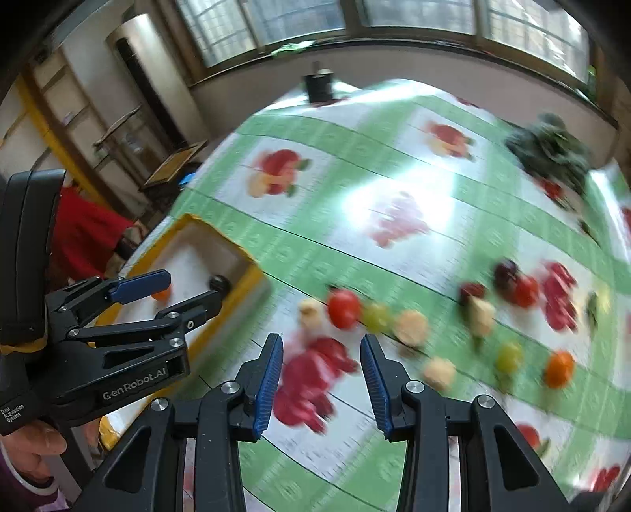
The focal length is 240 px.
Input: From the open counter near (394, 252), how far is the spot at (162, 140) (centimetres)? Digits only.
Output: 190.3
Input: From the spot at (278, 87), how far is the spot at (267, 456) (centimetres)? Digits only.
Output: 165.8
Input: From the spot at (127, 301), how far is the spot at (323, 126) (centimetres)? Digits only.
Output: 35.1
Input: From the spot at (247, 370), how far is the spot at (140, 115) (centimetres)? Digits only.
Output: 193.7
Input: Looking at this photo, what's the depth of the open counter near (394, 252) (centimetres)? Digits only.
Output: 24.0
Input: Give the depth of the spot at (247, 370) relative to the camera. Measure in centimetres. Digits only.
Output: 8.5
